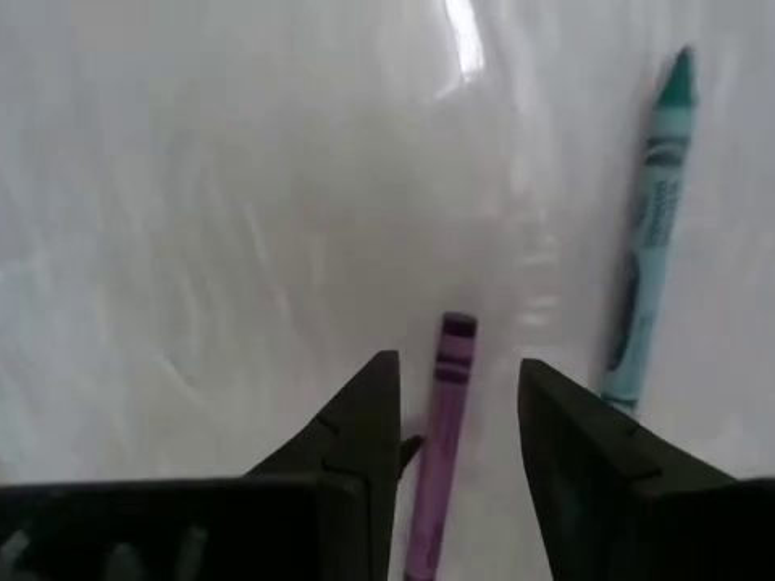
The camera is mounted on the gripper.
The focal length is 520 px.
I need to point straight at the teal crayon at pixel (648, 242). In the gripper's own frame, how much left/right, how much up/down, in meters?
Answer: right by 0.044m; up by 0.025m
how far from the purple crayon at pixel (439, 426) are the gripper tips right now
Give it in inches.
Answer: approximately 0.9in
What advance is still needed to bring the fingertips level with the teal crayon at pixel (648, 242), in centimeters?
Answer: approximately 2.2cm
